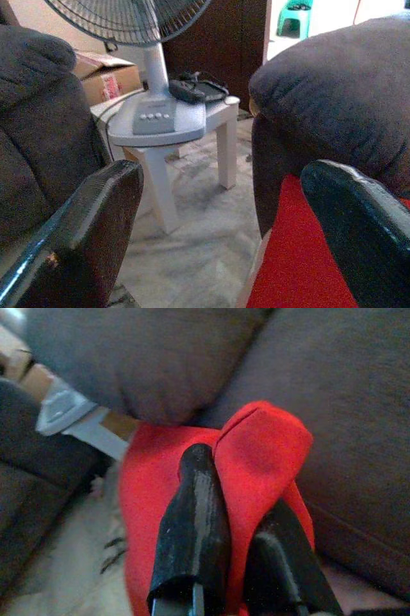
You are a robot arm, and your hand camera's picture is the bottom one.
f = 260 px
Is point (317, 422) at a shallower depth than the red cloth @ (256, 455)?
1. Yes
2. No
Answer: 2
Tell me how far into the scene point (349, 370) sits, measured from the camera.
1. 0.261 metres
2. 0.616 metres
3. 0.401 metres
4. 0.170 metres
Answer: 4
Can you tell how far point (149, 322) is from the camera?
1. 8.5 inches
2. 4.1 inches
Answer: 1
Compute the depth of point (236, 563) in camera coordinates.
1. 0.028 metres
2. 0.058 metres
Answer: 2
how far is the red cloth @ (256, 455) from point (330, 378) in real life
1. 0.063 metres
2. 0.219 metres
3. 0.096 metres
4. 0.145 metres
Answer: 4
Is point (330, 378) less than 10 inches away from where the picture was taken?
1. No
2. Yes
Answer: 2
